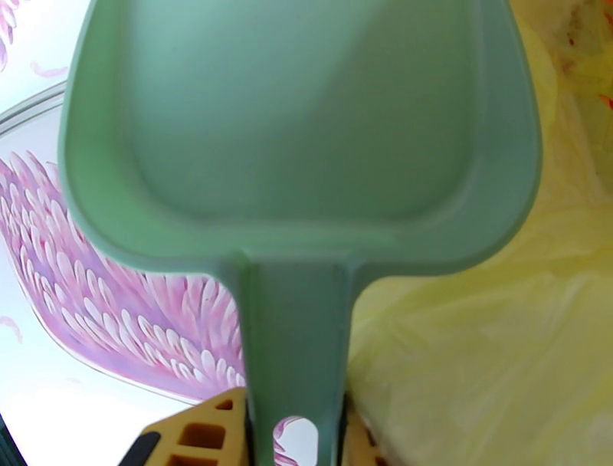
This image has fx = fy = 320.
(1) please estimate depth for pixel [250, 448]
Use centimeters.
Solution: approximately 8 cm
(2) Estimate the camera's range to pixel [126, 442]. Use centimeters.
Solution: approximately 41 cm
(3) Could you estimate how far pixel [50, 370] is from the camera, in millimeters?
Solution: approximately 383 mm
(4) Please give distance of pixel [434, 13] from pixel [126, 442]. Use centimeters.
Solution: approximately 64 cm
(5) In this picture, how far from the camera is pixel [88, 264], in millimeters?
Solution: approximately 389 mm
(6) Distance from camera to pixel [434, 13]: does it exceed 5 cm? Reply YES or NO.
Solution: YES
